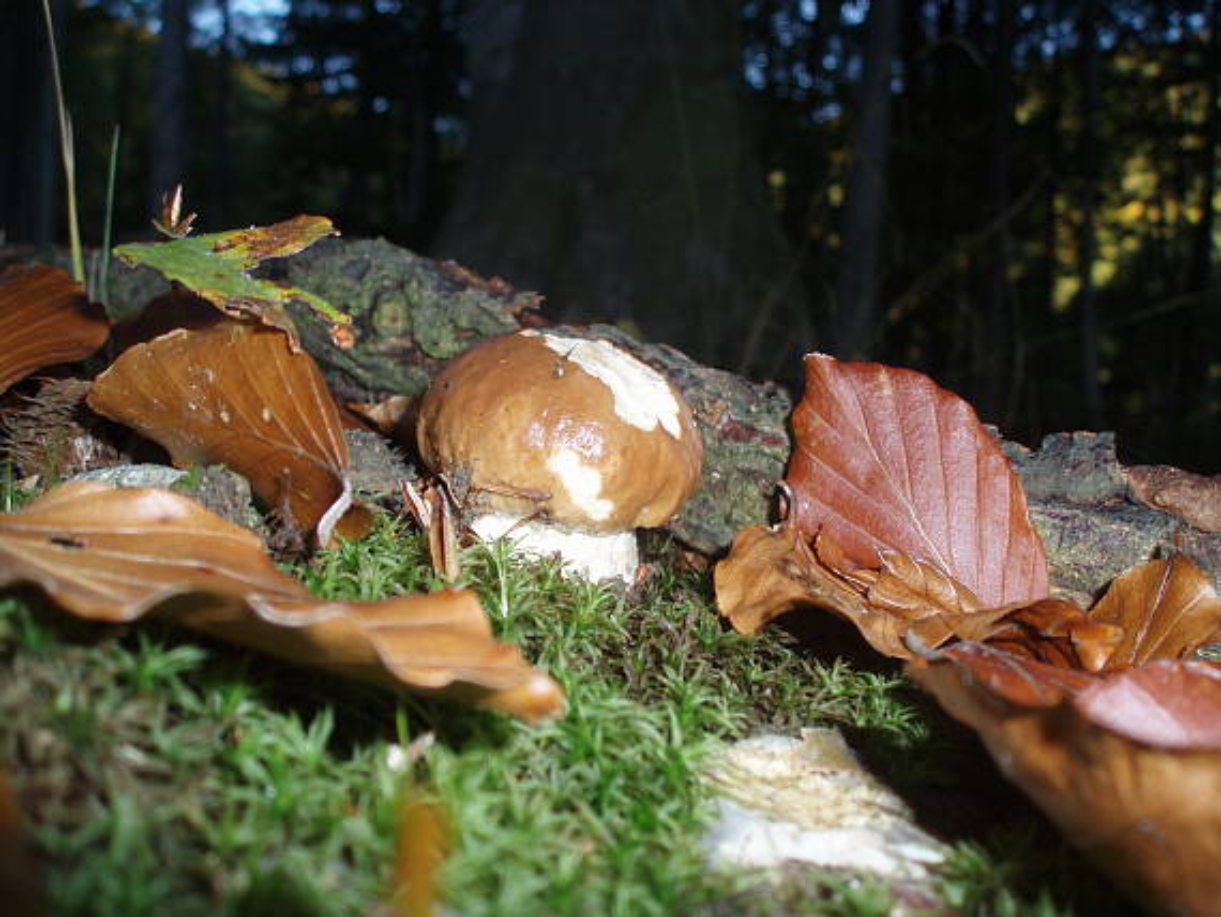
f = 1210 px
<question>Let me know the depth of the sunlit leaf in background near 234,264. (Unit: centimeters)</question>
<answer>Its depth is about 23.2 centimeters.</answer>
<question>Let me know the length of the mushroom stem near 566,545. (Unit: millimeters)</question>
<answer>It measures roughly 35 millimeters.</answer>
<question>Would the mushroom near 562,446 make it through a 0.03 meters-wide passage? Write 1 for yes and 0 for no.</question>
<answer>0</answer>
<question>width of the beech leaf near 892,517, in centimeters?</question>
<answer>That'd be about 5.4 centimeters.</answer>
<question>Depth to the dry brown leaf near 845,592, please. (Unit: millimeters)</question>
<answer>Looks like 235 millimeters.</answer>
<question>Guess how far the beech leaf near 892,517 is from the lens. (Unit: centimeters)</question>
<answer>24.8 centimeters or so.</answer>
